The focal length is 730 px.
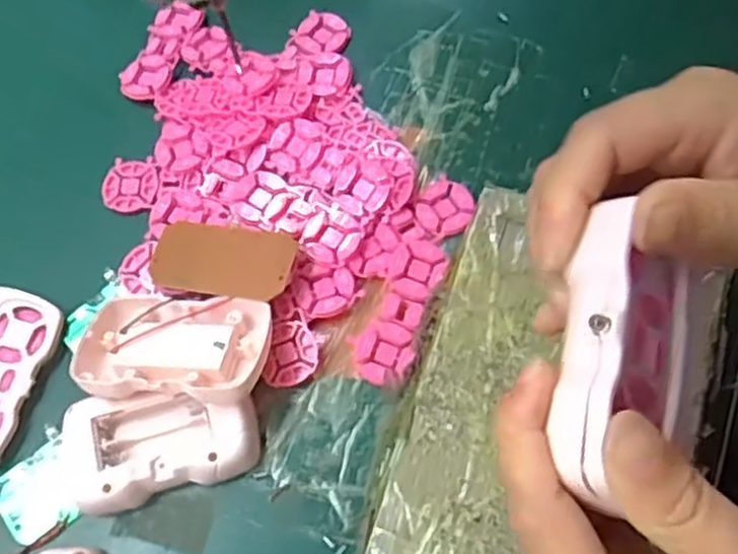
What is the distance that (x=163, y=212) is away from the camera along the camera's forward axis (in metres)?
0.390

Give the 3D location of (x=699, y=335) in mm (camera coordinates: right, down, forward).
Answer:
(147, 26, 324)

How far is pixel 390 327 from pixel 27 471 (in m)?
0.185

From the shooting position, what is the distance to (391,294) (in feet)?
1.197

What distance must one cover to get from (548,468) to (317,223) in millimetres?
217

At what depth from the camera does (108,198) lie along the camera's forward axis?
403mm

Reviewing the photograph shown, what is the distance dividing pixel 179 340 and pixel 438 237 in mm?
140

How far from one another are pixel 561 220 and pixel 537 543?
0.285ft

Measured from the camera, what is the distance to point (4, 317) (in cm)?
37.3

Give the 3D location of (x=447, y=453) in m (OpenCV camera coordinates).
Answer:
(0.034, 0.076, 0.316)

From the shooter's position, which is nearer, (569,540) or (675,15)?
(569,540)

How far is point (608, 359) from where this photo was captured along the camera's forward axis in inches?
7.50

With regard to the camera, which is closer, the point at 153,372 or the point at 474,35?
the point at 153,372

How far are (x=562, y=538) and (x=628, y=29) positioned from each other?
0.340 m

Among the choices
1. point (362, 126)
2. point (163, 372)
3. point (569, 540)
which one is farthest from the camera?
point (362, 126)

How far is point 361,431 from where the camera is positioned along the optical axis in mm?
346

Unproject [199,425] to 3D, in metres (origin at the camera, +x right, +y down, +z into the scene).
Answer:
(-0.079, 0.069, 0.341)

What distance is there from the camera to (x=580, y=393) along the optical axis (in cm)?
19.2

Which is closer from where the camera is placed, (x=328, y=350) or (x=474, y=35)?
(x=328, y=350)

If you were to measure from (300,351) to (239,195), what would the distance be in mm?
94

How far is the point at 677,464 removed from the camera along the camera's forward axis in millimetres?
178

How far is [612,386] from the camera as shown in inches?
7.41

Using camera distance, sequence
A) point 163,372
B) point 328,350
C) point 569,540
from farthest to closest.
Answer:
point 328,350, point 163,372, point 569,540
